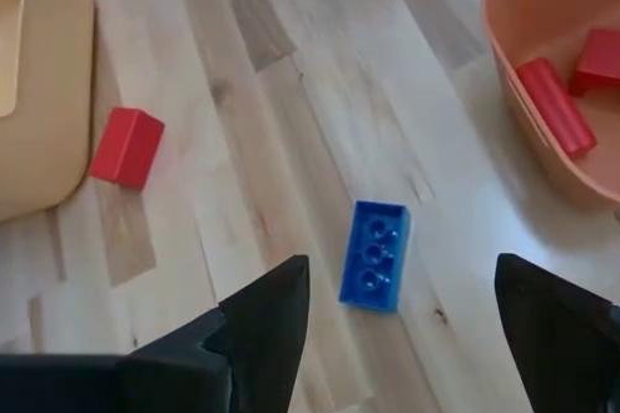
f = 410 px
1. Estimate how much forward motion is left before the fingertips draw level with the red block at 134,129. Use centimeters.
About 23.0cm.
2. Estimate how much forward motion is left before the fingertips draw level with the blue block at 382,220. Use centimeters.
About 13.7cm.
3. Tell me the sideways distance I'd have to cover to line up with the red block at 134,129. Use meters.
Left 0.194m.
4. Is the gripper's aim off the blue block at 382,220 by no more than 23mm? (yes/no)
No.
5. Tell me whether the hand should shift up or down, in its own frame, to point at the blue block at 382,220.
Down.
